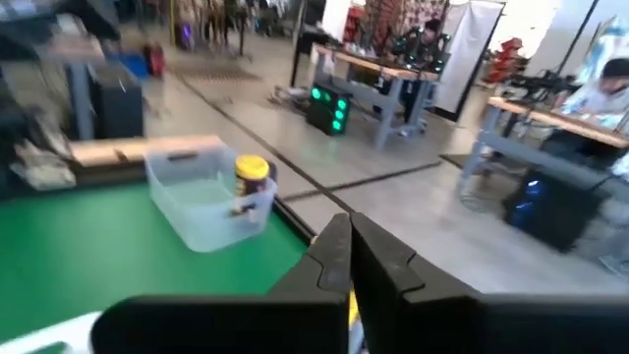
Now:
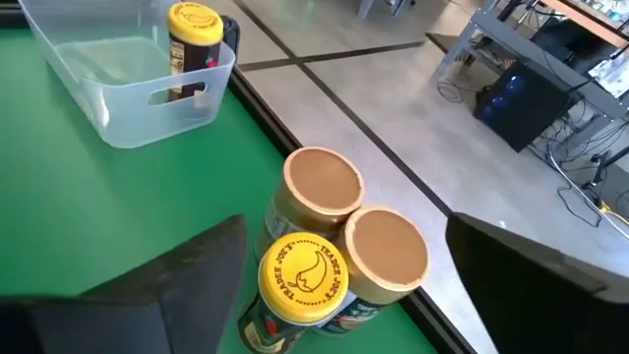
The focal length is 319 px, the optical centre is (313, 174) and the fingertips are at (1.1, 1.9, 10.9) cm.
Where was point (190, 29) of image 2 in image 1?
[248, 170]
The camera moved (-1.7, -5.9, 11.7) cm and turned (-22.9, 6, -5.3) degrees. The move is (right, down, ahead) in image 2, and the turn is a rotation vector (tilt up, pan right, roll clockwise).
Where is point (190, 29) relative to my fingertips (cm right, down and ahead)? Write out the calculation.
In image 1: (248, 170)
Lens distortion: small, but there's too little parallax to triangulate reliably
Depth by eye: about 28.3 cm
Right of the camera: about -11.0 cm
Down from the camera: about -13.0 cm
From the fingertips = (right, down, depth) - fingertips = (-11.0, -13.0, 28.3) - (1.1, 1.9, 10.9) = (-12.1, -14.9, 17.4) cm
Between the fingers? no
